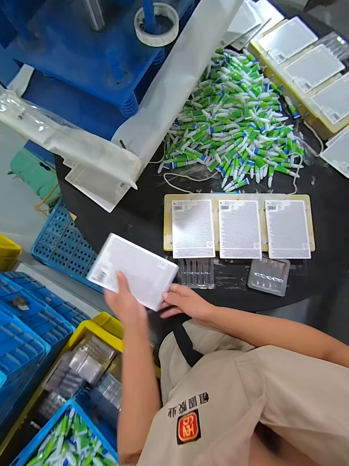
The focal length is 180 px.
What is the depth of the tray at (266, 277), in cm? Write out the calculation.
Endpoints: (248, 272), (287, 278)
Physical span ≈ 11.3 cm
Apparent span = √((287 - 248)² + (278 - 272)²) = 39 px
Distance from the camera = focal length · physical span / apparent span = 180 · 11.3 / 39 = 52.2 cm
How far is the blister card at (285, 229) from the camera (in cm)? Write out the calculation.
Endpoints: (287, 199), (287, 259)
Physical span ≈ 16.8 cm
Apparent span = 259 - 199 = 60 px
Distance from the camera = focal length · physical span / apparent span = 180 · 16.8 / 60 = 50.4 cm
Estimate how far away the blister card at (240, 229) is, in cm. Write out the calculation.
Endpoints: (239, 200), (239, 259)
Physical span ≈ 16.8 cm
Apparent span = 259 - 200 = 59 px
Distance from the camera = focal length · physical span / apparent span = 180 · 16.8 / 59 = 51.3 cm
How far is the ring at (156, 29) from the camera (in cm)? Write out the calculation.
Endpoints: (151, 0), (151, 47)
Physical span ≈ 9.9 cm
Apparent span = 47 - 0 = 47 px
Distance from the camera = focal length · physical span / apparent span = 180 · 9.9 / 47 = 37.9 cm
